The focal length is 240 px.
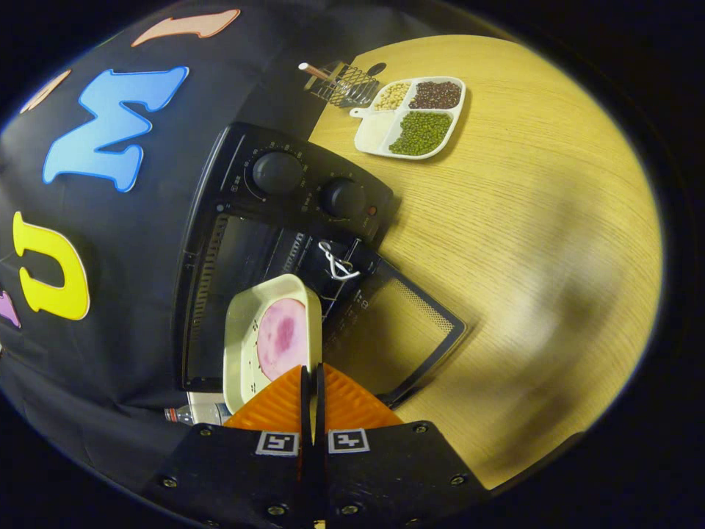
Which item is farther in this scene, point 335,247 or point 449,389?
point 335,247

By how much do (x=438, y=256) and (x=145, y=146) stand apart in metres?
0.517

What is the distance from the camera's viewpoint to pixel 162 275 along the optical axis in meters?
0.400

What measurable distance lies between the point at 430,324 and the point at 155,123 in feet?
1.788

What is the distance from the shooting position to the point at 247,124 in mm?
127

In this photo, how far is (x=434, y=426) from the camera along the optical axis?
0.207ft

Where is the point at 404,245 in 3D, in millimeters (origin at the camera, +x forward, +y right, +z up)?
(234, 53, 21)

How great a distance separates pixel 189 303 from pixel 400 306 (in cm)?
18.4

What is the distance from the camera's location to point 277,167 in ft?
0.484

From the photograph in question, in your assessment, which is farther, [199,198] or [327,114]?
[327,114]

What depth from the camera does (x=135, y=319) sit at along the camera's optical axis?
0.391 meters

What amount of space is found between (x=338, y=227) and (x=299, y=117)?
0.366 metres

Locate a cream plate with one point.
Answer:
[243,331]

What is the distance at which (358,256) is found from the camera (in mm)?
222

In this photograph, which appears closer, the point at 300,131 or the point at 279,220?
the point at 279,220

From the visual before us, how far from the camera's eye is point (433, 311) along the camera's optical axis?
15.7cm

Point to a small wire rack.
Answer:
(342, 81)

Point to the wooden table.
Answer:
[534, 220]

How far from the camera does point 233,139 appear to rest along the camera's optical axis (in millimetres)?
128

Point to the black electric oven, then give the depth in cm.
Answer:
[307,187], 17.5 cm

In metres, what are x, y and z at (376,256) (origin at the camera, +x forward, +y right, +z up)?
(0.209, 0.022, 0.008)
